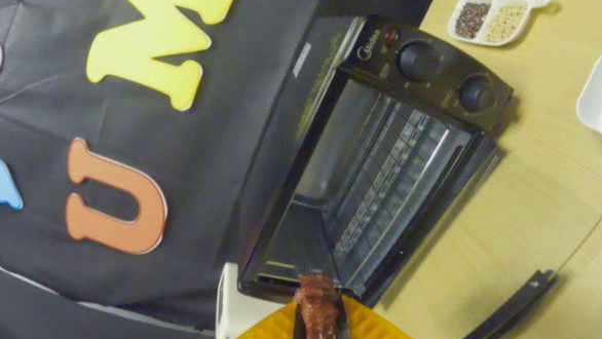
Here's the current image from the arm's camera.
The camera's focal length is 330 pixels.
does the black toaster oven at (375, 145) sit further than 0.19m away from the lens
Answer: Yes.
When you look at this photo, can you tell me which of the two, point (50, 184) or point (556, 240), is positioned farther away from the camera that took it?
Answer: Point (50, 184).
How much larger is the depth of point (213, 133) than that of the dark handle at (501, 315) in meters? Round it.
Answer: Approximately 0.48m.
